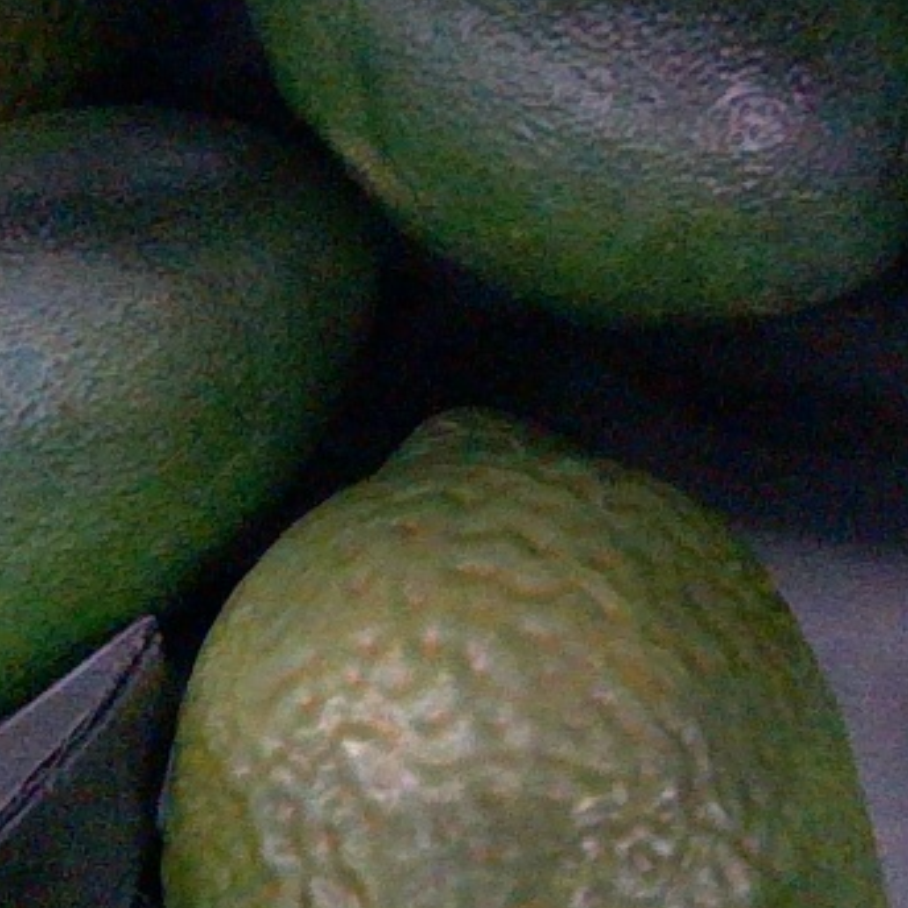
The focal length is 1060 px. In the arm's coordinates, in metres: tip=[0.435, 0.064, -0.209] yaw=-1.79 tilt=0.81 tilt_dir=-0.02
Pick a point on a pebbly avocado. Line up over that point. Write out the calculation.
Pebbly avocado: pixel (523, 745)
Where the gripper would land: (579, 649)
Error right in the picture ≈ 0.000 m
Error up in the picture ≈ -0.007 m
Picture right, in the arm's axes = (cos(yaw), sin(yaw)) = (cos(-1.79), sin(-1.79)) = (-0.217, -0.976)
Picture up, in the arm's axes = (-sin(yaw), cos(yaw)) = (0.976, -0.217)
Move = error right * picture right + error up * picture up = 0.000 * (-0.217, -0.976) + (-0.007) * (0.976, -0.217) = (-0.007, 0.002) m
Goal = tip + move = (0.435, 0.064) + (-0.007, 0.002) = (0.428, 0.066) m
Distance to move = sqrt((-0.007)^2 + 0.002^2) = 0.007 m
Lined up to begin with (within 0.02 m)? 0.007 < 0.02, so yes
